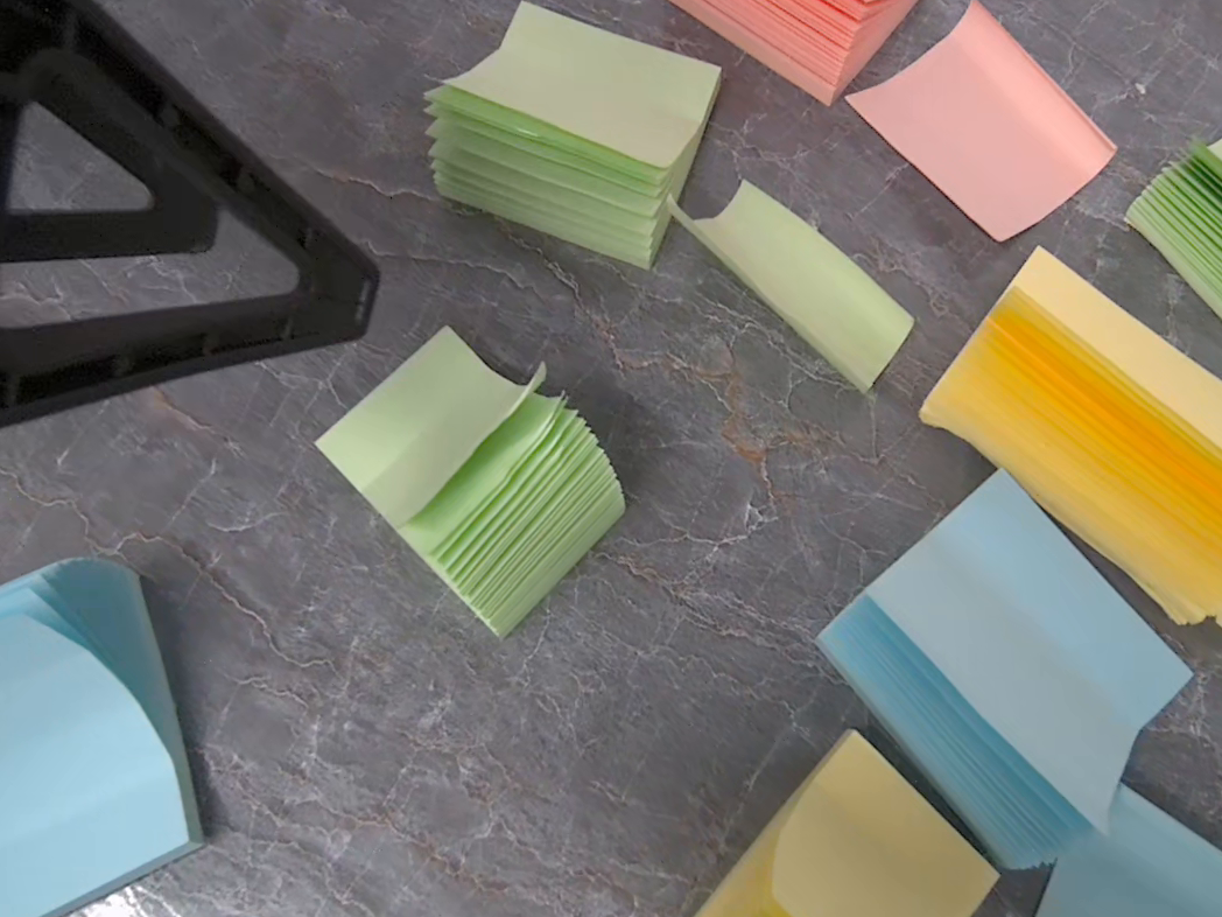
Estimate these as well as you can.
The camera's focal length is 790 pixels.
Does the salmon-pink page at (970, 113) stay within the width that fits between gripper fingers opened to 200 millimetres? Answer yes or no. yes
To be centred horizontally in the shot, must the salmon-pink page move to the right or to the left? left
